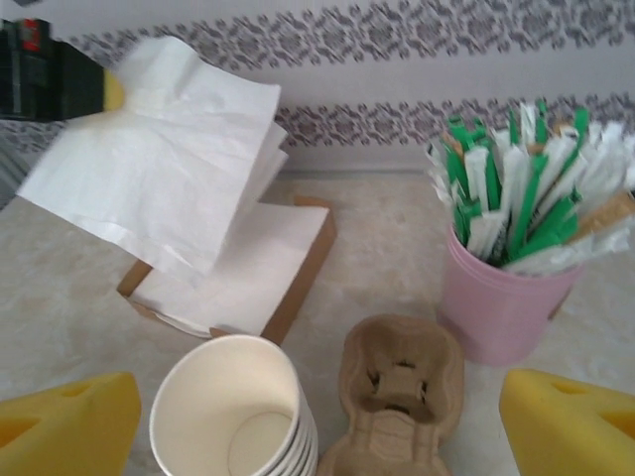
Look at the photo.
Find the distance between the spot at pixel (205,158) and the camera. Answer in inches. 14.3 in, roughly.
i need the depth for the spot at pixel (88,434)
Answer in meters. About 0.075 m from the camera.
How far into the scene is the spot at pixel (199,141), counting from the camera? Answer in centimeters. Depth: 36.3 cm.
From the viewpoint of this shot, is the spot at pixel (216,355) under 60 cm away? yep
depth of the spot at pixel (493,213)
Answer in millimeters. That's 252 mm.
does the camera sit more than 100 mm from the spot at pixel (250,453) yep
